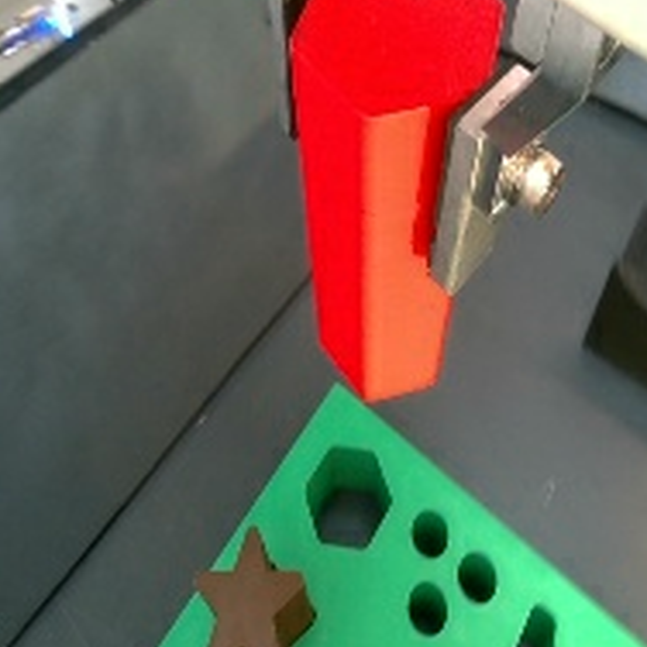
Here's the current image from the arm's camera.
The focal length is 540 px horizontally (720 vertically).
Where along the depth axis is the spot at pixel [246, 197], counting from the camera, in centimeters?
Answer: The spot at pixel [246, 197] is at a depth of 44 centimetres.
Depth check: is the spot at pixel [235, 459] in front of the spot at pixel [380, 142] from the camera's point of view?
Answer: Nope.
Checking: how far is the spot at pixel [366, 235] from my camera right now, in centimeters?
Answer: The spot at pixel [366, 235] sits 13 centimetres from the camera.
